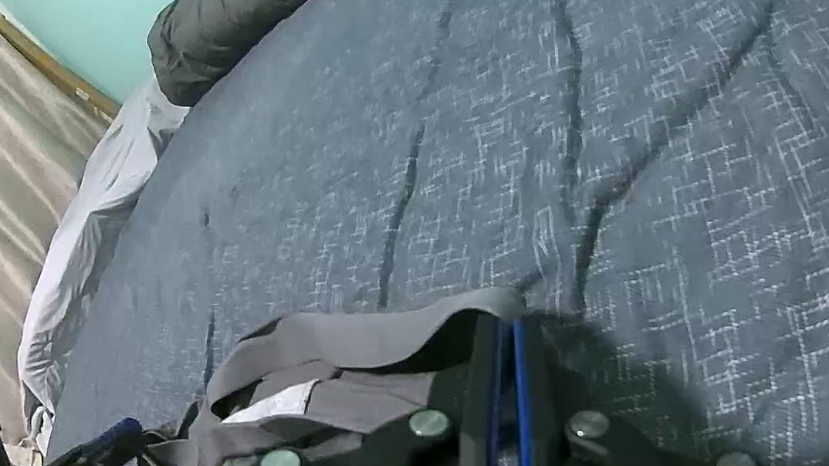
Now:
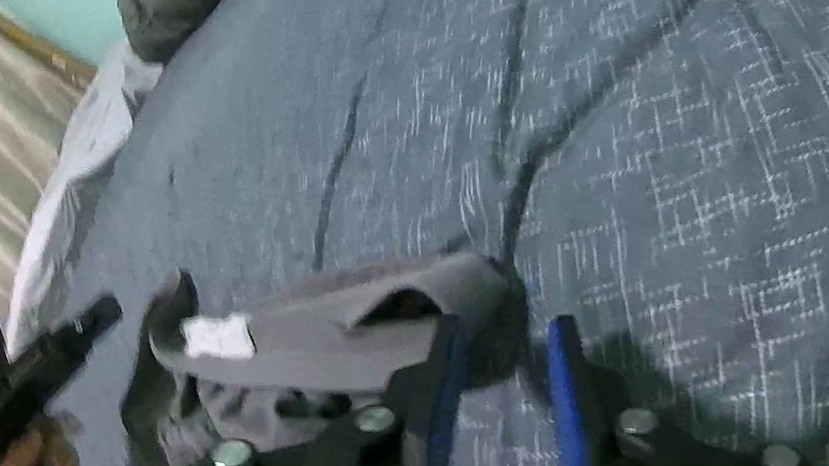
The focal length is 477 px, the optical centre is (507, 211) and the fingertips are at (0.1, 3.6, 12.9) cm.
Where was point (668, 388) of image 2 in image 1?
[728, 398]
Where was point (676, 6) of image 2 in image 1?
[720, 71]
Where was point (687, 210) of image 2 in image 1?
[738, 247]
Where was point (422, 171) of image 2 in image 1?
[490, 216]
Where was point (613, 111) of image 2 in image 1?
[670, 164]
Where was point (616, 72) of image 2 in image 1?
[670, 130]
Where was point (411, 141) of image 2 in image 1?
[476, 189]
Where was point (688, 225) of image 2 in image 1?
[740, 260]
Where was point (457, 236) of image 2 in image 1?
[531, 274]
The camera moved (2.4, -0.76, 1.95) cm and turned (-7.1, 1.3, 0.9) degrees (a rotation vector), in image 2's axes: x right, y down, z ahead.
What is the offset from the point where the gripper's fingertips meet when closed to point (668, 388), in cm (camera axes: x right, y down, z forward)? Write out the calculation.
In image 1: (728, 398)
Lens distortion: too large to triangulate
Depth ≈ 11.9 cm
Right of the camera ≈ 4.4 cm
Down from the camera ≈ 4.8 cm
Offset = (right, down, depth) - fingertips = (4.4, 4.8, 11.9) - (0.1, 3.6, 12.9) = (4.3, 1.2, -1.0) cm
Is that point where the fingertips would close? maybe
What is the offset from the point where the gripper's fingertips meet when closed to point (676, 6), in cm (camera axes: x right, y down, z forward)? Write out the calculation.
In image 1: (720, 71)
Lens distortion: too large to triangulate
Depth ≈ 17.0 cm
Right of the camera ≈ 6.8 cm
Down from the camera ≈ -8.2 cm
Offset = (right, down, depth) - fingertips = (6.8, -8.2, 17.0) - (0.1, 3.6, 12.9) = (6.7, -11.8, 4.1) cm
Is that point where the fingertips would close? no
